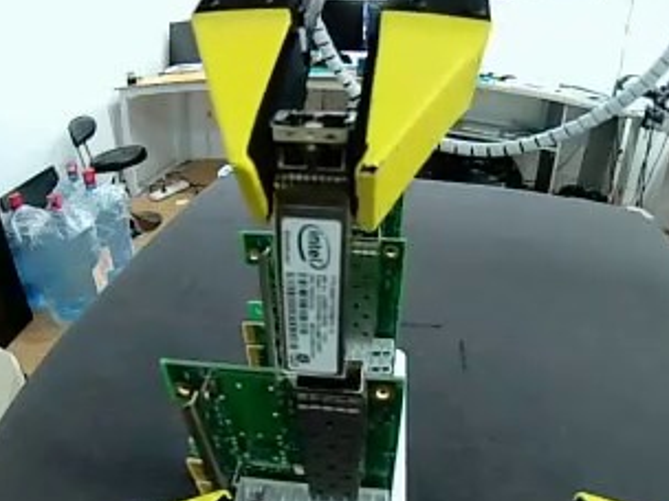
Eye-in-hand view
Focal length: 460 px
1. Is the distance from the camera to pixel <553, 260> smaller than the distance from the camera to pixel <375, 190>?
nope
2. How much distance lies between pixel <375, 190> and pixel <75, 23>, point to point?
approximately 275.0 centimeters
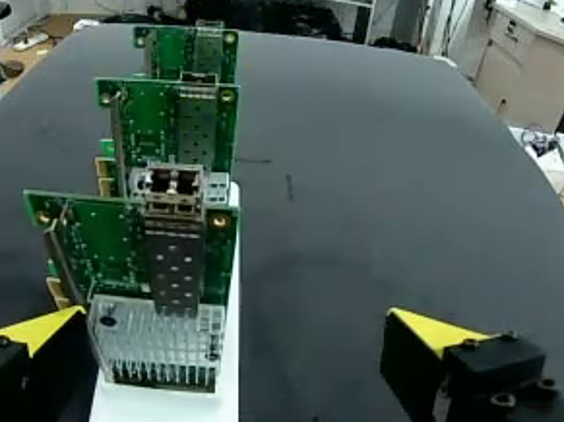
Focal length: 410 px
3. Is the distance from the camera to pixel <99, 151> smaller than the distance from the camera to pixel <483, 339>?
nope
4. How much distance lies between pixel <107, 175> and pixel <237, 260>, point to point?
approximately 12.5 centimeters
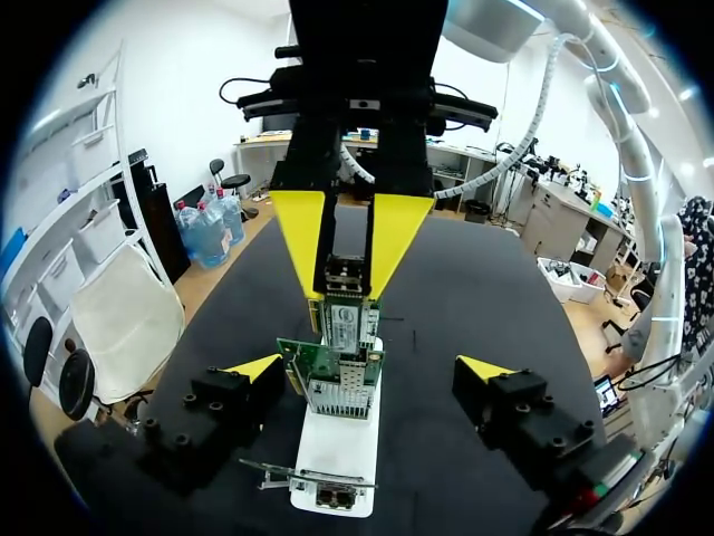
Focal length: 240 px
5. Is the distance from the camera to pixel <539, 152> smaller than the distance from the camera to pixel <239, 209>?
nope
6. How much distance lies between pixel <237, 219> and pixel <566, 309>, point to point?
approximately 281.3 centimeters
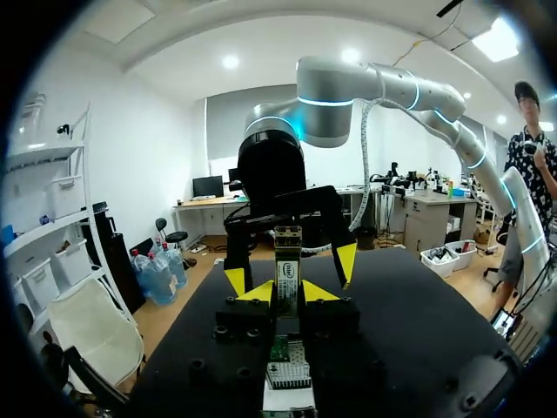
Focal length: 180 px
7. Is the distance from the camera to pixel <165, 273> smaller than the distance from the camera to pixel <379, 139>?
yep
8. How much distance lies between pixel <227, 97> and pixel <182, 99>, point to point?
approximately 82.0 centimeters
